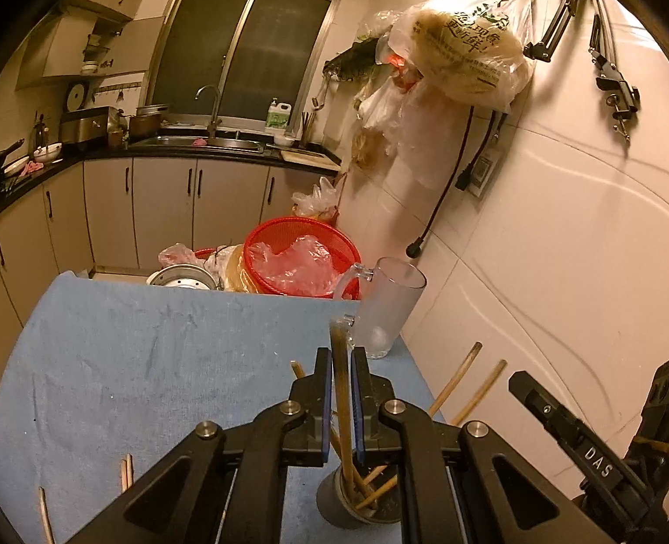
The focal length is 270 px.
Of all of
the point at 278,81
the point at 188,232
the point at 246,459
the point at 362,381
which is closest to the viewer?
the point at 246,459

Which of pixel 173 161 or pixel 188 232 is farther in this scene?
pixel 188 232

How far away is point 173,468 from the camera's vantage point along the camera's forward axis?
0.046 meters

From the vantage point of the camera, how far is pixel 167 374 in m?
0.279

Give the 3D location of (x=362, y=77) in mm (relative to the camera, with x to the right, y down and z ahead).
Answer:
(130, -957, 1058)

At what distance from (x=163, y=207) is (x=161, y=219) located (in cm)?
6.8

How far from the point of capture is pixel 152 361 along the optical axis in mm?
285

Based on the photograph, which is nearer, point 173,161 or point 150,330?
point 150,330

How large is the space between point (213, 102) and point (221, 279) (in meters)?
1.417

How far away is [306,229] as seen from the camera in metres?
0.855

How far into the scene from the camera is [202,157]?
107.5 centimetres

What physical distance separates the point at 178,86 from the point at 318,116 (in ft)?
3.329

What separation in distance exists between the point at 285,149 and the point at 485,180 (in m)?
1.133

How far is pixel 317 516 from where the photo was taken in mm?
193

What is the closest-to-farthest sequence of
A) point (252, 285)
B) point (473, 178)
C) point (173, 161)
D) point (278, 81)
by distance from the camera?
point (473, 178), point (252, 285), point (173, 161), point (278, 81)

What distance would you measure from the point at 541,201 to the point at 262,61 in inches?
71.73

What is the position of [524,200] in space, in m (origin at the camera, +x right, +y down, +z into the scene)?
(0.316, -0.125, 0.357)

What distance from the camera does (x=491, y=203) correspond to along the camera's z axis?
1.401 feet

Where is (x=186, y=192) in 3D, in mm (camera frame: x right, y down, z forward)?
(-731, -402, 1149)

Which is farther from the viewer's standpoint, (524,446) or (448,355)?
(448,355)

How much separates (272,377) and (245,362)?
0.044 m

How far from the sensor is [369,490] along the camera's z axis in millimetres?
171

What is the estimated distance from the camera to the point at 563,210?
0.285 metres
